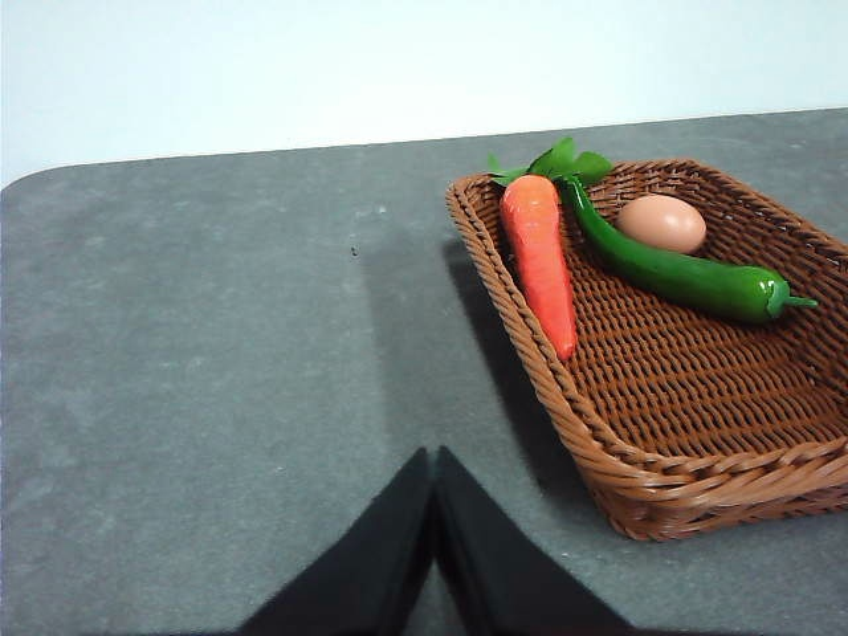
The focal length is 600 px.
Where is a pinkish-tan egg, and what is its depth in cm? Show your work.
Location: (661, 223)
Edges: (622, 208), (705, 236)
Size in pixels = √((705 - 622)² + (236 - 208)²) = 88 px
Actual size ≈ 5.8 cm
Distance from the camera = focal length × actual size / size in pixels = 600 × 5.8 / 88 = 39.5 cm
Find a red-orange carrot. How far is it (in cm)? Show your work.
Location: (541, 259)
Edges: (518, 272), (565, 264)
Size in pixels = √((565 - 518)² + (272 - 264)²) = 48 px
Actual size ≈ 2.9 cm
Distance from the camera = focal length × actual size / size in pixels = 600 × 2.9 / 48 = 36.2 cm
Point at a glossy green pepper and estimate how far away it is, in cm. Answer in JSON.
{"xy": [669, 272], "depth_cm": 37.1}
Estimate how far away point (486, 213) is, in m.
0.423
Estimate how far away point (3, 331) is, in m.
0.401
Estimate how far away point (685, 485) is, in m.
0.192
